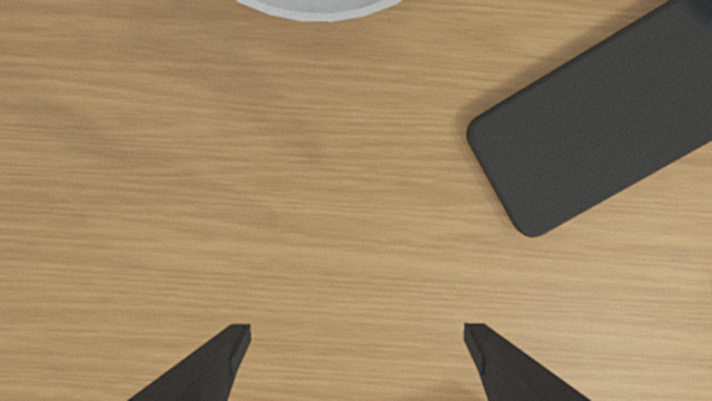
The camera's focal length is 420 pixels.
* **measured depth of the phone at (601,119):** 0.201 meters
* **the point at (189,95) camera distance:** 0.206 meters
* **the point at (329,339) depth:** 0.235 meters
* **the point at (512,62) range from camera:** 0.204 meters
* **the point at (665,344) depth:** 0.236 meters
